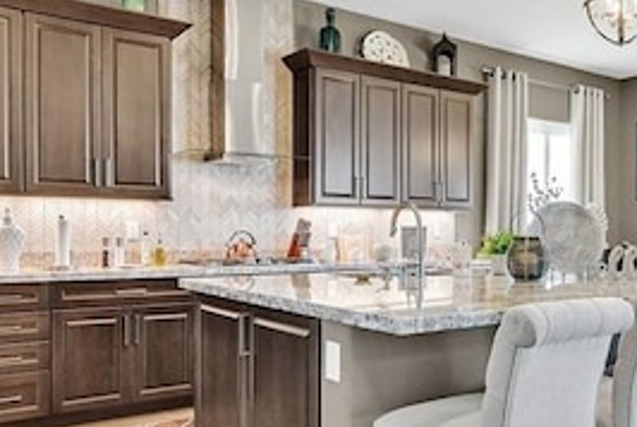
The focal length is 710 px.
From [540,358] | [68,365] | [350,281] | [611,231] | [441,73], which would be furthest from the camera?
[611,231]

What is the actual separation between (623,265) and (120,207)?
3328mm

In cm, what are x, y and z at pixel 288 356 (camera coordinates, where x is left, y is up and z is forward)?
(9, -52, 259)

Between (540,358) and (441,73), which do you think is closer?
(540,358)

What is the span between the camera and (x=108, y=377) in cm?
443

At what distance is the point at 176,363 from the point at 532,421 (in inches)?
125

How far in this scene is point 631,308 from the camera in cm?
190

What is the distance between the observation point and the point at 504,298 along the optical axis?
2.39 meters

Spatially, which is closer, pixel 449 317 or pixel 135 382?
pixel 449 317

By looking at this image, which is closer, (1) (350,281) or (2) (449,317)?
(2) (449,317)

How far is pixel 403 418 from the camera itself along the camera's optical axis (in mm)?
2145

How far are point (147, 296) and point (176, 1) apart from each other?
2193mm

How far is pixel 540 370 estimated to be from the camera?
5.91ft

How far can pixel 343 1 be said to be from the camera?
19.7 ft

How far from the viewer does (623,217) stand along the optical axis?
8.03 m

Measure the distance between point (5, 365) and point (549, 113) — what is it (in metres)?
5.73

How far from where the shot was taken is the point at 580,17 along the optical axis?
19.7 feet

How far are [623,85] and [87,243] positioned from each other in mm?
6275

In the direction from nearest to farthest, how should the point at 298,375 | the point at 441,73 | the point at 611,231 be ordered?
the point at 298,375 < the point at 441,73 < the point at 611,231

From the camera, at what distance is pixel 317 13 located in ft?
19.9

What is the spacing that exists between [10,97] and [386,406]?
10.6ft

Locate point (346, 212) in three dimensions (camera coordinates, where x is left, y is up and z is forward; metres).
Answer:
(-0.27, 0.00, 6.22)

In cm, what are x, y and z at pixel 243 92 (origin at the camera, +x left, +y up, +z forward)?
(51, 87, 536)
